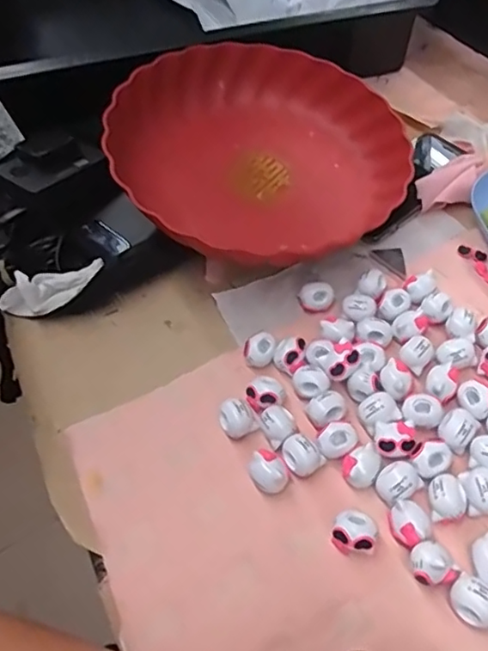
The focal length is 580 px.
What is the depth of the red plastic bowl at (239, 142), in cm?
50.4
